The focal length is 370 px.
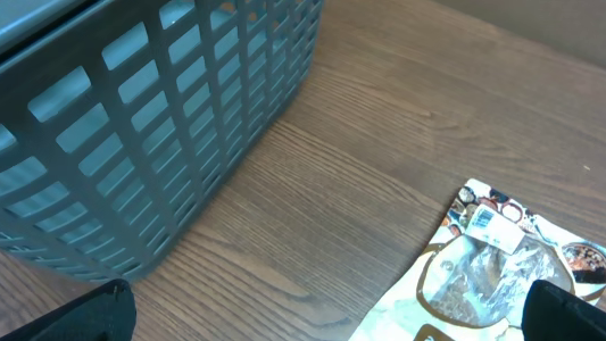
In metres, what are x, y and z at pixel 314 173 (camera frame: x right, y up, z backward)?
(0.014, -0.003, -0.421)

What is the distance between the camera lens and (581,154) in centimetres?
44.8

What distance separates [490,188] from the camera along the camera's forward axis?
391 millimetres

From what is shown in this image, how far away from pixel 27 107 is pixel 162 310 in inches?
9.39

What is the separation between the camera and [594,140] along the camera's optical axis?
0.462 m

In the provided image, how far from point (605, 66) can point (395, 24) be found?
335mm

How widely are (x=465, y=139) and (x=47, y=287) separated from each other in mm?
475

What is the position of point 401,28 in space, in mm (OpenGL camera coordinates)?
(158, 226, -579)

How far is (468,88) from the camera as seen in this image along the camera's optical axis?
0.508m

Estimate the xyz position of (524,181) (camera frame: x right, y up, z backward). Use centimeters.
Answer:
(26.4, -1.3, -42.2)

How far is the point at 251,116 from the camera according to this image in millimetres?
358

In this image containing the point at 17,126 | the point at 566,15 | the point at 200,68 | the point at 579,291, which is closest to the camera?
the point at 17,126

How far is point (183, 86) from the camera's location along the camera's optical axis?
259 millimetres

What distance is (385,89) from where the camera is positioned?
501 millimetres

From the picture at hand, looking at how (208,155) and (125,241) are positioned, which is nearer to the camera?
(125,241)

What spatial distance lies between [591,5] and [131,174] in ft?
2.109

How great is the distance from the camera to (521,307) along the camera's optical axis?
0.085 metres

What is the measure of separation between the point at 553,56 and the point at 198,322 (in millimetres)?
622

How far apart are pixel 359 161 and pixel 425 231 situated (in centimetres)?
10.9

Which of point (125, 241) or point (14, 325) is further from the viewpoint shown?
point (14, 325)

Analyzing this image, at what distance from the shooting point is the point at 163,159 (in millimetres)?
355

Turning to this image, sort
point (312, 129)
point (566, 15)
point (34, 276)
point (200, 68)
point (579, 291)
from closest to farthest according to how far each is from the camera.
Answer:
point (200, 68) < point (579, 291) < point (34, 276) < point (312, 129) < point (566, 15)
